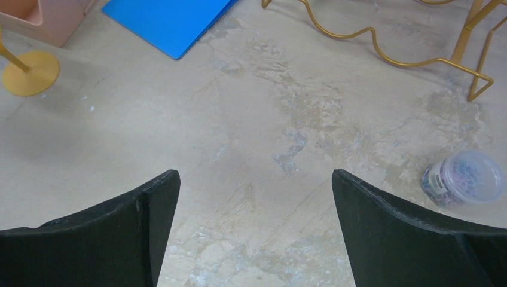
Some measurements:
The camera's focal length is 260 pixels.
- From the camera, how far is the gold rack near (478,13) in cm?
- In this image, the depth of the gold rack is roughly 34.2 centimetres.
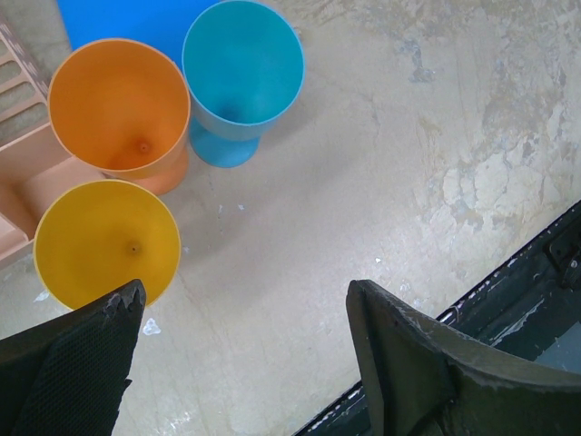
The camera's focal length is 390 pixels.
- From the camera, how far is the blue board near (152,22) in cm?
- In this image, the depth of the blue board near (152,22) is roughly 39.8 centimetres.
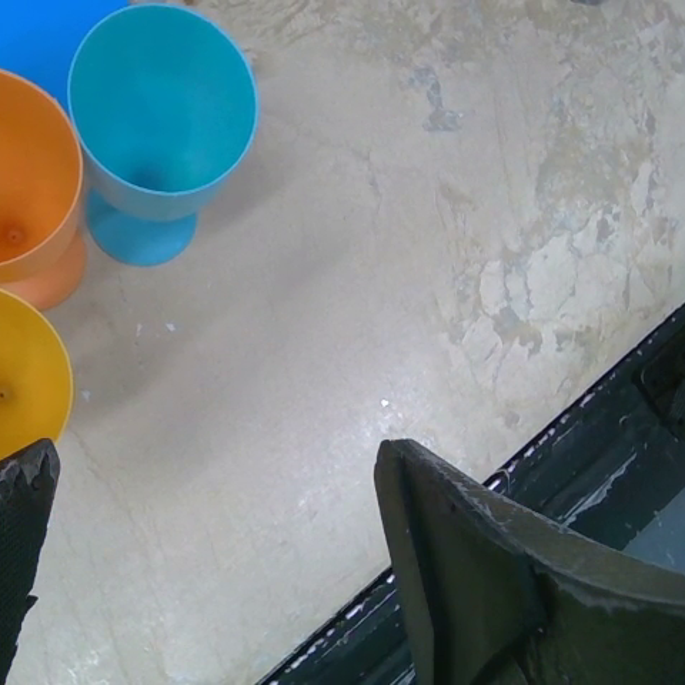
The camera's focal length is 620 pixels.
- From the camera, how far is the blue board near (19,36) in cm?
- In this image, the depth of the blue board is roughly 40.0 centimetres.
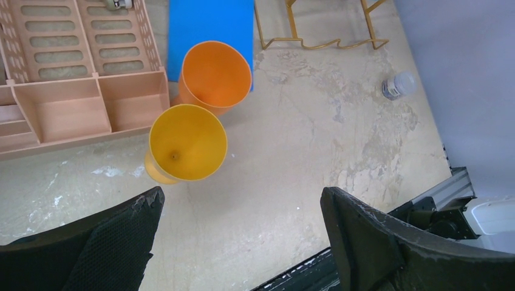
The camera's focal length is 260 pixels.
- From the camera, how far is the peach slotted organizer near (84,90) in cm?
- In this image, the depth of the peach slotted organizer is roughly 34.0 centimetres.
